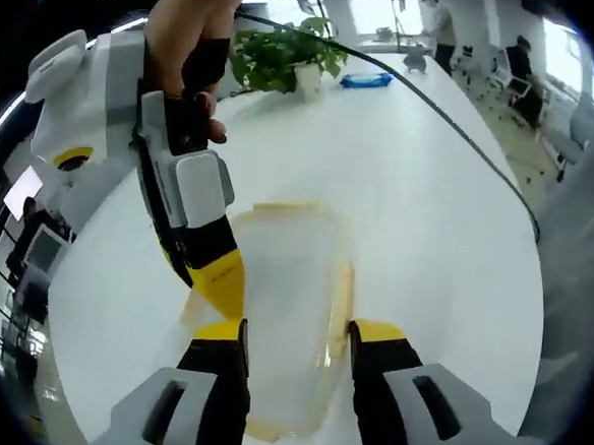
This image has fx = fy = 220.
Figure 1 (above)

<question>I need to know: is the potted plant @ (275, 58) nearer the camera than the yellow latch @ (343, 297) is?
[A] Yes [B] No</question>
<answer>[B]</answer>
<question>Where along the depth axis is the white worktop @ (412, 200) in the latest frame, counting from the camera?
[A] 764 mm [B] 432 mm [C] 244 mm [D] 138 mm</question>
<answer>[C]</answer>
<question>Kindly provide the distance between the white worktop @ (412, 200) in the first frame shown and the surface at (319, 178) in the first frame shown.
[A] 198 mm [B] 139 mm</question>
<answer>[B]</answer>
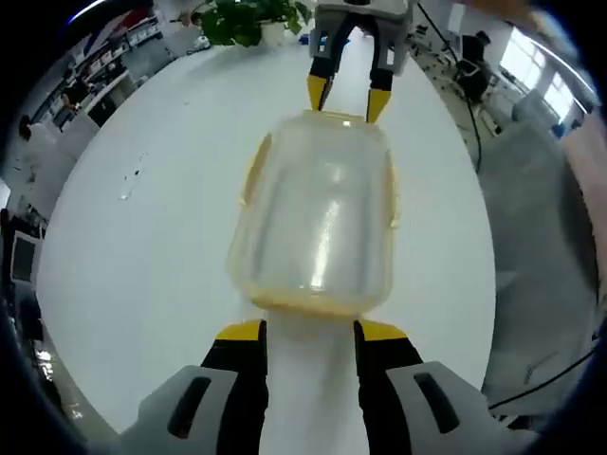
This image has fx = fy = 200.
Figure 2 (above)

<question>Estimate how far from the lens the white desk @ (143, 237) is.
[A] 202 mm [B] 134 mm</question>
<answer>[A]</answer>
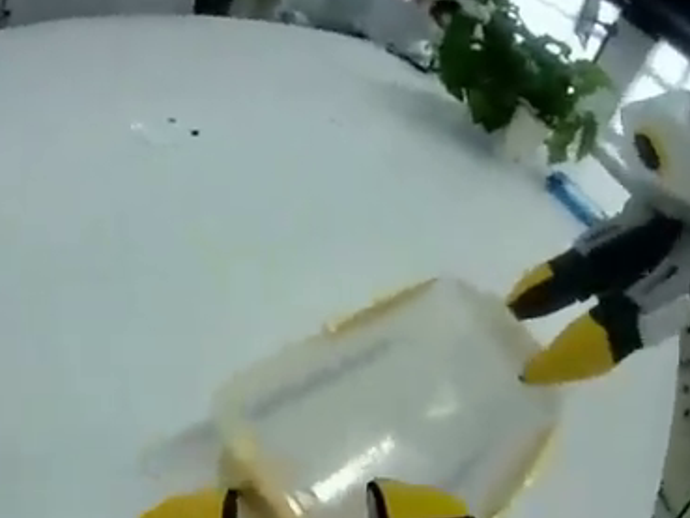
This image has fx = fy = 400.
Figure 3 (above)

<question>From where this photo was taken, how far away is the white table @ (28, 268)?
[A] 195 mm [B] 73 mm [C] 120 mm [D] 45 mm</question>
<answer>[A]</answer>
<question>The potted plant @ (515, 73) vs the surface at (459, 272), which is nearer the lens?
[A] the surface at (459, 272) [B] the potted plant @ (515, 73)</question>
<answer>[A]</answer>
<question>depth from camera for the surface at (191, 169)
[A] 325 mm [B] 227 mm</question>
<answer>[A]</answer>
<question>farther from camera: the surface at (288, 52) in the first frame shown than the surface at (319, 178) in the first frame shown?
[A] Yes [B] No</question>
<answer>[A]</answer>
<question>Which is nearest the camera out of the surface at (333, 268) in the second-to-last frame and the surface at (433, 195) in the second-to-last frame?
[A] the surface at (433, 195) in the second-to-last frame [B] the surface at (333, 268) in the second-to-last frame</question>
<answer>[B]</answer>
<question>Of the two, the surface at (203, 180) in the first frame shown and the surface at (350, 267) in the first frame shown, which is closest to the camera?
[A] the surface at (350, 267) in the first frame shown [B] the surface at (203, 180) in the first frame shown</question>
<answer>[B]</answer>
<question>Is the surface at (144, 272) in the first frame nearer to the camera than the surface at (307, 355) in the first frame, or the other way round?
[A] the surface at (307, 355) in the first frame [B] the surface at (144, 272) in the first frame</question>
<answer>[A]</answer>
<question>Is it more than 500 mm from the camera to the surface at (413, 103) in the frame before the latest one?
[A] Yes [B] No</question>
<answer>[B]</answer>
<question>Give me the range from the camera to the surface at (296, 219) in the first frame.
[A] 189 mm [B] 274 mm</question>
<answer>[B]</answer>
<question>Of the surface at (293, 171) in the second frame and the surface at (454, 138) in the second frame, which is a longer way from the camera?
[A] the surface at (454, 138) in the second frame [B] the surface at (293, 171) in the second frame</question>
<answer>[A]</answer>
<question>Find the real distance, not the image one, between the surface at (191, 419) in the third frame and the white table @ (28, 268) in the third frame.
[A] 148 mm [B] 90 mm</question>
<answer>[A]</answer>
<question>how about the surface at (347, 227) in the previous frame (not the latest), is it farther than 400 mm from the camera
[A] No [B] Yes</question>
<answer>[A]</answer>
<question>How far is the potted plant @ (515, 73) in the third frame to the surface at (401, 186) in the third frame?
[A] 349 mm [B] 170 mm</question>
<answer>[A]</answer>
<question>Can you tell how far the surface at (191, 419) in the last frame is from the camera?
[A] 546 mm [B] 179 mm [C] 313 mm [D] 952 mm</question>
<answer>[B]</answer>
